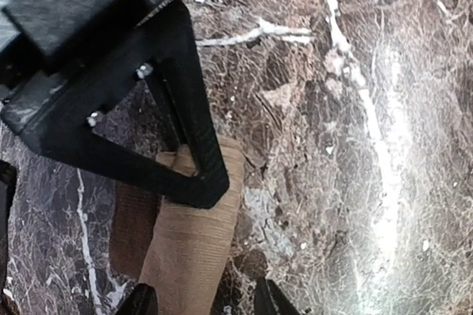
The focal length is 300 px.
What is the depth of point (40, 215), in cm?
18.0
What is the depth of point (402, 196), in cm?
11.9
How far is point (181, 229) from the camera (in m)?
0.121
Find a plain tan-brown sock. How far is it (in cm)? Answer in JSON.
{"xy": [185, 259], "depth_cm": 11.8}
